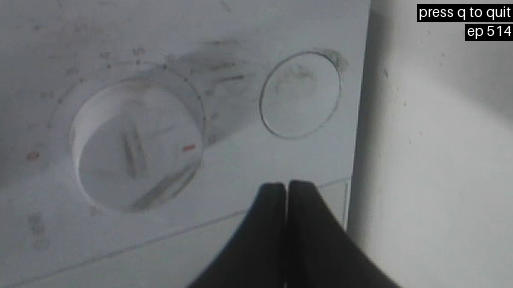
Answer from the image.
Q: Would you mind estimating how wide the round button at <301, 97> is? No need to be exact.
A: 4 cm
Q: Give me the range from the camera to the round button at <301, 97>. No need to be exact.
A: 18 cm
